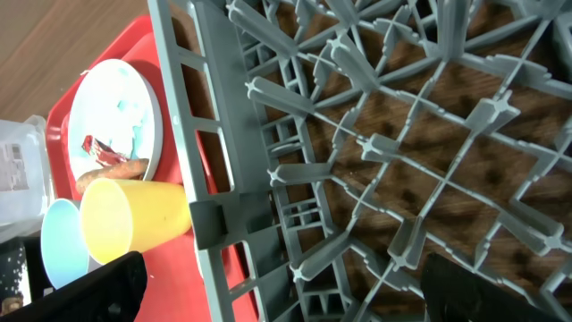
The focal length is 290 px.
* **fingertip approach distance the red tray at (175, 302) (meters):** 0.156
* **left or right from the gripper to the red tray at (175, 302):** left
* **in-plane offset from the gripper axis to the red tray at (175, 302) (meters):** left by 0.122, down by 0.209
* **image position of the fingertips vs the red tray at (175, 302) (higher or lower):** higher
